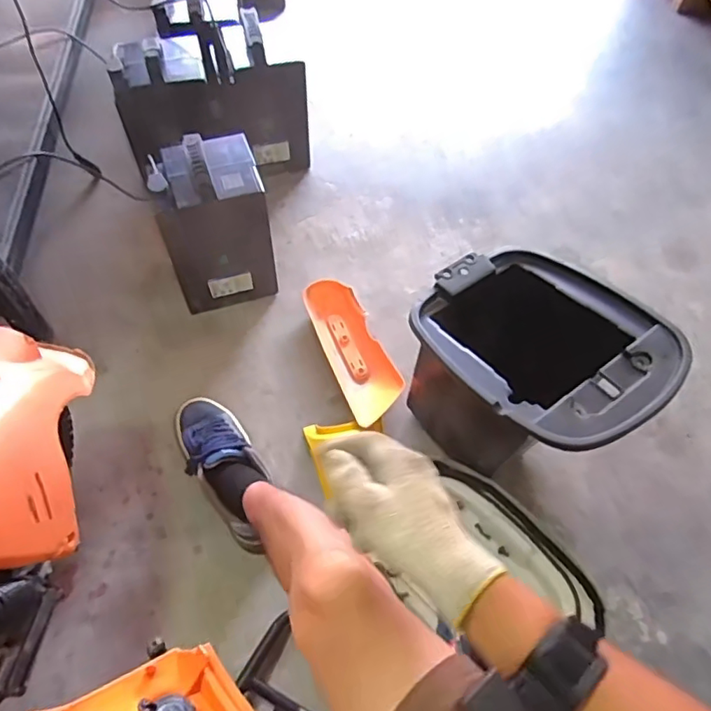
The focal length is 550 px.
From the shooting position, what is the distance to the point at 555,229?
1.223 metres

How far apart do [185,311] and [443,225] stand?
575 millimetres

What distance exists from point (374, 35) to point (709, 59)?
97.7 cm

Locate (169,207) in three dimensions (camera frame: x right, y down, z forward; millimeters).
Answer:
(-291, -232, 868)

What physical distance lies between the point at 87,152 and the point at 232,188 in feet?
1.898

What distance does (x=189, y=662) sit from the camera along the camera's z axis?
0.599 m

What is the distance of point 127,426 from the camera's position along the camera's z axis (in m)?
0.952

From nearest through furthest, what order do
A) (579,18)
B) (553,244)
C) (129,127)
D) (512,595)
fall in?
(512,595) → (129,127) → (553,244) → (579,18)

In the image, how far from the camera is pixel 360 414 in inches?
35.08

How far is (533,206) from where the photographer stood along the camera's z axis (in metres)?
1.224

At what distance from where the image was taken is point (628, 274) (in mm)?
1181

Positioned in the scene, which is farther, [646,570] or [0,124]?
[0,124]

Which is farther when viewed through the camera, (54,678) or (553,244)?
(553,244)

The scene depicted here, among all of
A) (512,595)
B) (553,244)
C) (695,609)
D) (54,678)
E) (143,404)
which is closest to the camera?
(512,595)

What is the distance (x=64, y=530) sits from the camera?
615 millimetres

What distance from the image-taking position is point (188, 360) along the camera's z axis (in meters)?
1.007

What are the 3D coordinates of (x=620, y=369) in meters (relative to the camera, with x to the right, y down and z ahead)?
(0.307, 0.016, 0.642)

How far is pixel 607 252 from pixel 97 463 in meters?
1.088

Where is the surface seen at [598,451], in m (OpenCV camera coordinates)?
(0.419, 0.166, 0.953)

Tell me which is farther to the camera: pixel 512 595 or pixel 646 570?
pixel 646 570

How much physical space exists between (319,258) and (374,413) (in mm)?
412

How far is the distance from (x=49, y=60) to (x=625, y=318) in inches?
49.71

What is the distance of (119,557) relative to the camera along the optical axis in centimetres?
82.3
